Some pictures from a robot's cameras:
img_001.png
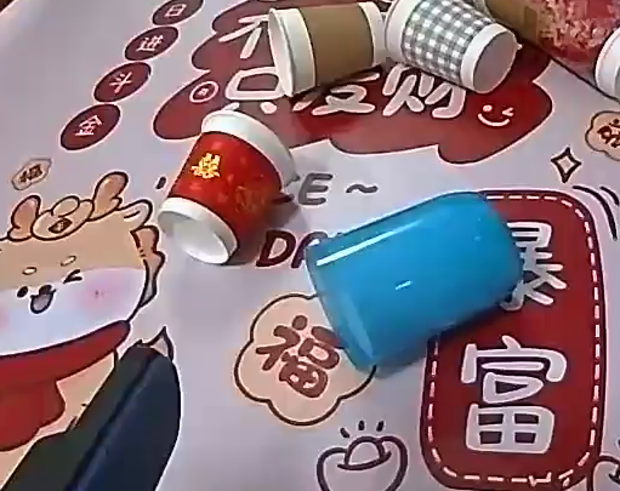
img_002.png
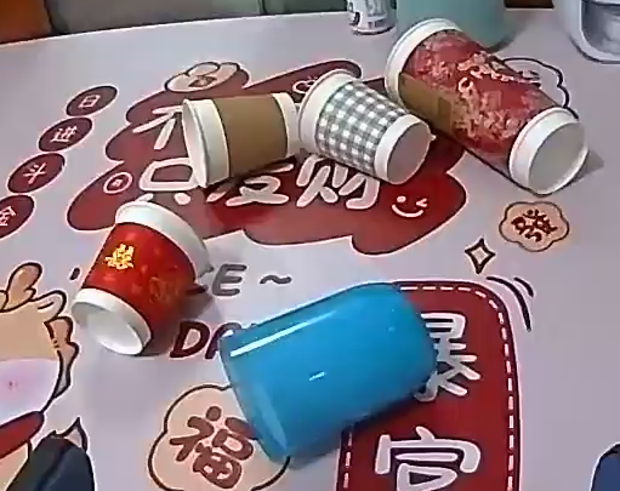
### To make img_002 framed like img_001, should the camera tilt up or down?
down

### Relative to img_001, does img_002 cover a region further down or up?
up

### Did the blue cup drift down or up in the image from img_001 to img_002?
down

